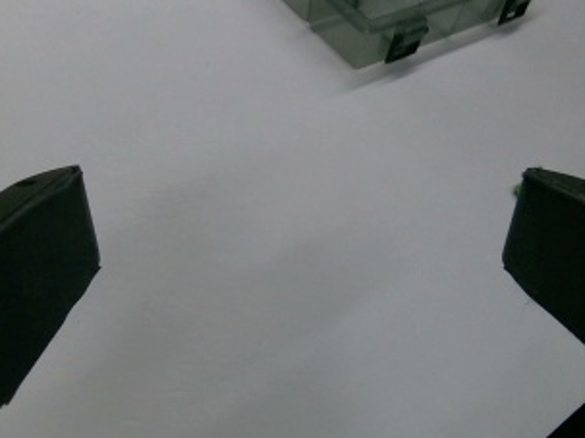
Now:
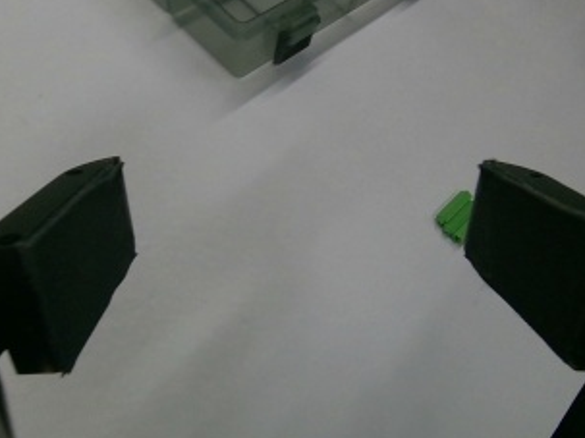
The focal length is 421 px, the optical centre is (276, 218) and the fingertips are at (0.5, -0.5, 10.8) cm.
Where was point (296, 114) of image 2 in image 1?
[399, 101]
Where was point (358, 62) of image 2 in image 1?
[454, 71]
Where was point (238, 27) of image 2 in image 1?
[366, 23]
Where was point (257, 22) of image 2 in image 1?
[381, 21]
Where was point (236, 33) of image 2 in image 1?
[364, 28]
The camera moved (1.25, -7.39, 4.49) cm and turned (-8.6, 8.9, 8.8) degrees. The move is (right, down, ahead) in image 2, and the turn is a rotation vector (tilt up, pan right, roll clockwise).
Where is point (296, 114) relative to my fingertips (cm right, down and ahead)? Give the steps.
Same point in image 1: (399, 101)
Lens distortion: small
With the camera's turn undone = (399, 101) rotated by (8.6, -8.9, -8.8) degrees = (311, 21)
Parallax in y = 21 - 114 = -93 px
Pixels from centre = 21 - 218 = -197 px
Depth = (focal length * move down - pixels from centre * move ahead) / parallax = (421 * (-7.39) - (-197) * 4.49) / (-93) = (-3111.19 - (-884.53)) / (-93) = -2226.66 / (-93) = 23.9 cm
Right of the camera = (x - centre x) * depth / focal length = (296 - 276) * 23.9 / 421 = 1.1 cm
Down from the camera = (y - centre y) * depth / focal length = (114 - 218) * 23.9 / 421 = -5.9 cm
From the fingertips = (right, down, depth) - fingertips = (1.1, -5.9, 23.9) - (0.5, -0.5, 10.8) = (0.6, -5.4, 13.1) cm
Would closing now pinch that exact spot? no
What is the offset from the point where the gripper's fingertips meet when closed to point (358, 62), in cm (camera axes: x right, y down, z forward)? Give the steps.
Same point in image 1: (454, 71)
Lens distortion: small
With the camera's turn undone = (454, 71) rotated by (8.6, -8.9, -8.8) degrees = (361, -17)
Parallax in y = -17 - 62 = -79 px
Pixels from centre = -17 - 218 = -235 px
Depth = (focal length * move down - pixels from centre * move ahead) / parallax = (421 * (-7.39) - (-235) * 4.49) / (-79) = (-3111.19 - (-1055.15)) / (-79) = -2056.04 / (-79) = 26.0 cm
Right of the camera = (x - centre x) * depth / focal length = (358 - 276) * 26.0 / 421 = 5.1 cm
Down from the camera = (y - centre y) * depth / focal length = (62 - 218) * 26.0 / 421 = -9.6 cm
From the fingertips = (right, down, depth) - fingertips = (5.1, -9.6, 26.0) - (0.5, -0.5, 10.8) = (4.6, -9.1, 15.2) cm
Would closing now pinch that exact spot? no
